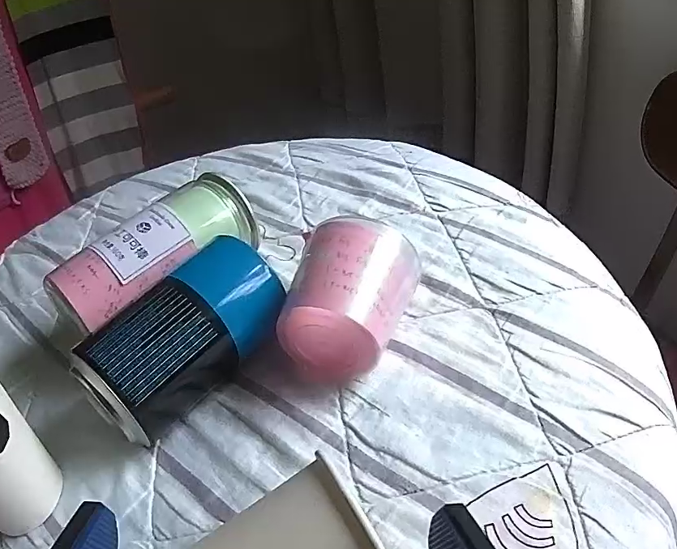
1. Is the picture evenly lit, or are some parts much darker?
Uneven; bright tabletop, dim background.
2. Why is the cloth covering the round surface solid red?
It isn't; it's pale with grey stripes.
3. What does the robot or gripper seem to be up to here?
It seems to be handling or sorting the containers lying on the table, though the exact goal isn't clear.
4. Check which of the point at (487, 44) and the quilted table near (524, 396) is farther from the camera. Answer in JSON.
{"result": "point at (487, 44)"}
